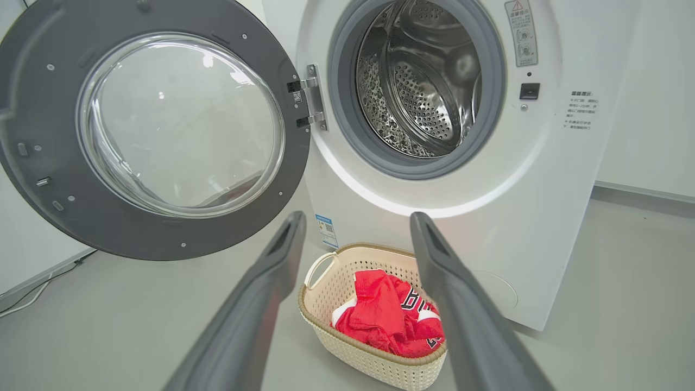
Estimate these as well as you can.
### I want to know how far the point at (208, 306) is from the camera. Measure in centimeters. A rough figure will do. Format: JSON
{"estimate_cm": 68}

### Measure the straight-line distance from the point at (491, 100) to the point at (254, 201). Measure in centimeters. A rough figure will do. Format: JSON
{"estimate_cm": 41}

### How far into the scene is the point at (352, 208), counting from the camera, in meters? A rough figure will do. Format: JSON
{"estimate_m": 0.61}

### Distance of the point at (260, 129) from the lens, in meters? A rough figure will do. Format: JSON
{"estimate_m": 0.45}

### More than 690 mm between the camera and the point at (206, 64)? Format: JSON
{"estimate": false}

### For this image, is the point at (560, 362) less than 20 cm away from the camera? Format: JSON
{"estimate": false}

